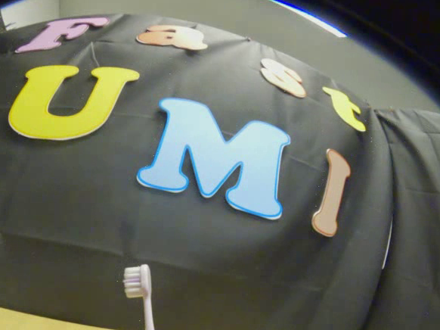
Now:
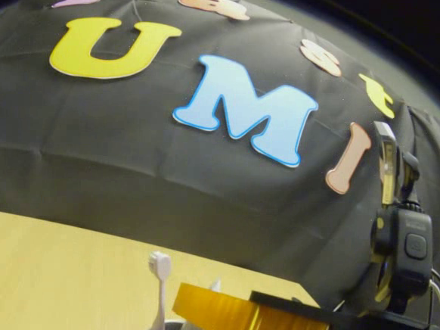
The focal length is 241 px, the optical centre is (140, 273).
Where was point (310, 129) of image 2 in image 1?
[287, 169]
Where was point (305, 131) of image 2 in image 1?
[282, 172]
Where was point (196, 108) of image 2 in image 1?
[161, 166]
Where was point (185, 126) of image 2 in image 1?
[152, 189]
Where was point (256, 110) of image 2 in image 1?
[226, 158]
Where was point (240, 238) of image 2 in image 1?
[229, 309]
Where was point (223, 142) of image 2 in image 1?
[195, 203]
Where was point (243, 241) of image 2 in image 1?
[233, 312]
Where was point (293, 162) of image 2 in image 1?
[275, 213]
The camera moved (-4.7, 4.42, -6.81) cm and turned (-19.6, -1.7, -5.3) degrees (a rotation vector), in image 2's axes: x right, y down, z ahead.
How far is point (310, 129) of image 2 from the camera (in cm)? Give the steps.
Match in image 1: (287, 169)
Lens distortion: too large to triangulate
Depth ≈ 49.1 cm
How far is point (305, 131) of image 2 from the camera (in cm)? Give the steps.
Match in image 1: (282, 172)
Lens distortion: too large to triangulate
Depth ≈ 49.6 cm
